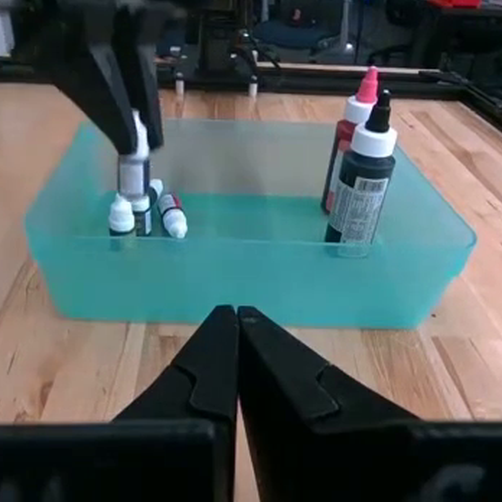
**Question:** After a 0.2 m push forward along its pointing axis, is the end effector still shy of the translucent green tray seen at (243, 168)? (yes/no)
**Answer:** Yes.

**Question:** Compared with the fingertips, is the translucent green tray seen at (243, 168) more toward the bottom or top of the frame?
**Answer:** Top.

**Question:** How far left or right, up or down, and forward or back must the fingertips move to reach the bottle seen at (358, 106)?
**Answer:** 0.112 m to the right, 0.030 m up and 0.267 m forward.

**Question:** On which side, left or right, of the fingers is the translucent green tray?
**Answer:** Right.

